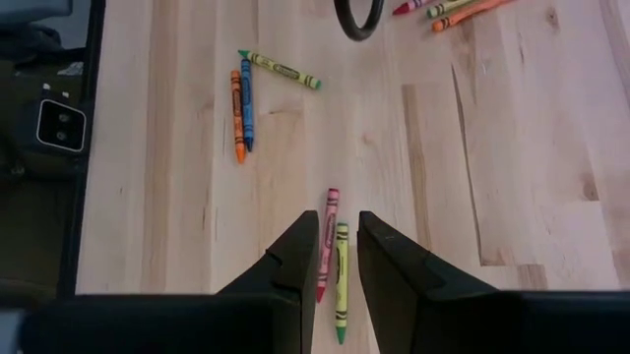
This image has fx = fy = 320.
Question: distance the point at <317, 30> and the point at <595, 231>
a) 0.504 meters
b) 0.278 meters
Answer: b

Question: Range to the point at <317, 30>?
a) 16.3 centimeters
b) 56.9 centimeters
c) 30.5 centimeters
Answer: c

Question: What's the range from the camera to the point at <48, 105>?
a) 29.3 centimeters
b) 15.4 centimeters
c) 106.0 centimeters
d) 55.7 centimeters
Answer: a

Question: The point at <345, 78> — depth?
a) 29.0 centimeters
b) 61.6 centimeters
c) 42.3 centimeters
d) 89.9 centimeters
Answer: a

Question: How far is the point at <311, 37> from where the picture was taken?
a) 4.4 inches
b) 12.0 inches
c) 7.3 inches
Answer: b

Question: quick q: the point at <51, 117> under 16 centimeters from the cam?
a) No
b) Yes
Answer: a

